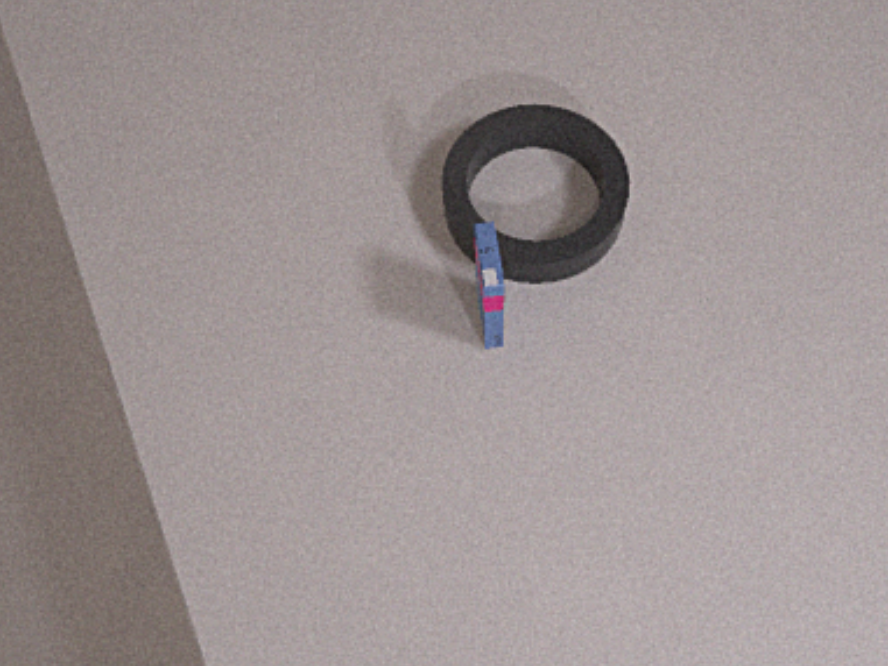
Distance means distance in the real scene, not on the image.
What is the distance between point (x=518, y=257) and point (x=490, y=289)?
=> approx. 0.07 meters
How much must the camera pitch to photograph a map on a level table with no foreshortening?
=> approx. 23 deg
